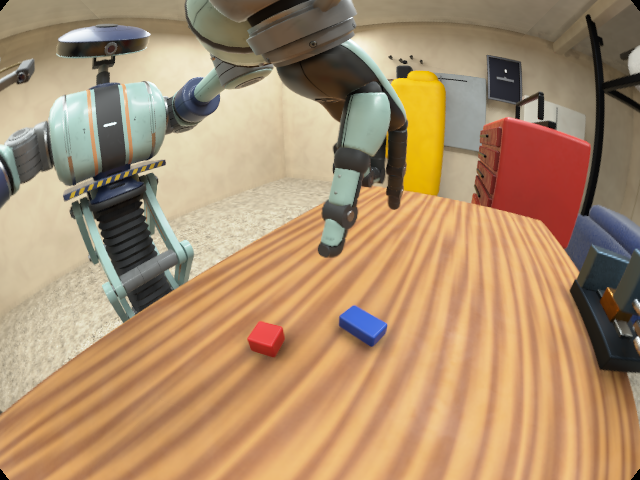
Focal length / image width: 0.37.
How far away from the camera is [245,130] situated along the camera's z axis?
3.834 m

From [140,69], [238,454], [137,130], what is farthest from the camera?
[140,69]

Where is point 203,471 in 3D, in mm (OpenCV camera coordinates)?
(-92, 182, 105)

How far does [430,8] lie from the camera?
1.952 m

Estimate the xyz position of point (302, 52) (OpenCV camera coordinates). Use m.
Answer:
(-0.009, -0.095, 0.094)

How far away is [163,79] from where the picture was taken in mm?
2232

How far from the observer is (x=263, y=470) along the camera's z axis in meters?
0.116

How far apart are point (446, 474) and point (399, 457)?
44mm

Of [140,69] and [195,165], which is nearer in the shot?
[140,69]

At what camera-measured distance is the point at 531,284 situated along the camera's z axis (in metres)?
0.290

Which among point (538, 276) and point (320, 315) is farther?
point (538, 276)

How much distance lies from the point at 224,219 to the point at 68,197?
2.756 m

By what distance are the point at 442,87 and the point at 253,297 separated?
3.626m

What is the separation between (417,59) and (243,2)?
4249 mm

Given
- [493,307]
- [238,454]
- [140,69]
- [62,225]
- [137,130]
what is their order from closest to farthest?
[238,454] → [493,307] → [137,130] → [62,225] → [140,69]

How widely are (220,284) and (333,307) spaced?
0.175 meters

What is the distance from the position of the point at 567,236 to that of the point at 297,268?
1452 millimetres

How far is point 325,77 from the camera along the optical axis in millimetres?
111

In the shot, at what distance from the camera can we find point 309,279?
346 millimetres

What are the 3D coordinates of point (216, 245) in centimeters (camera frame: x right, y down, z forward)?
(-106.8, 5.7, 228.7)

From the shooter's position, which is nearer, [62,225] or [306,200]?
[62,225]

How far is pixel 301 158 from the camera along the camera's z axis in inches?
187.86

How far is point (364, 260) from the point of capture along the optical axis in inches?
15.32
